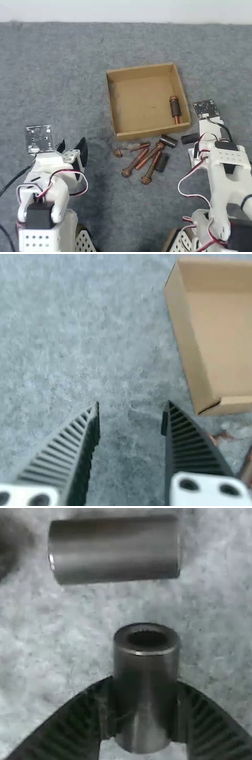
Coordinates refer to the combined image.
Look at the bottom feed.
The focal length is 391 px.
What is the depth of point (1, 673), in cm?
12.3
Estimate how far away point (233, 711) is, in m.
0.13
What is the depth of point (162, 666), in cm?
10.4
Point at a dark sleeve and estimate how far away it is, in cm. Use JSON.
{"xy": [144, 671], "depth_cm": 10.3}
